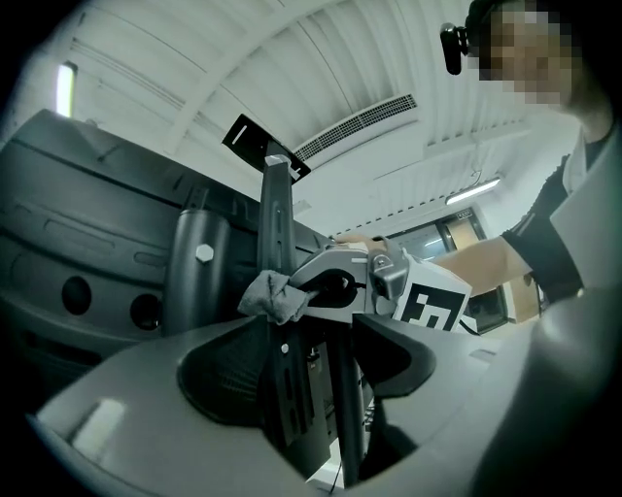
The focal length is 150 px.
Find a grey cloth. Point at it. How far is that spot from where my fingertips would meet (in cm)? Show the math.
Where the fingertips would meet: pixel (321, 312), depth ~ 11.0 cm
Grey cloth: pixel (268, 295), depth ~ 12.7 cm
Ahead = object depth - fingertip depth = 12.7 - 11.0 = 1.7 cm
Right of the fingertips ~ -4.7 cm
Down from the fingertips ~ -0.7 cm
Straight-line distance = sqrt(ahead**2 + right**2 + down**2) = sqrt(1.7**2 + (-4.7)**2 + (-0.7)**2) = 5.0 cm
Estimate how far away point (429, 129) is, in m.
1.160
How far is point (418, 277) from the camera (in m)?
0.099
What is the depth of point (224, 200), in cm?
28.3
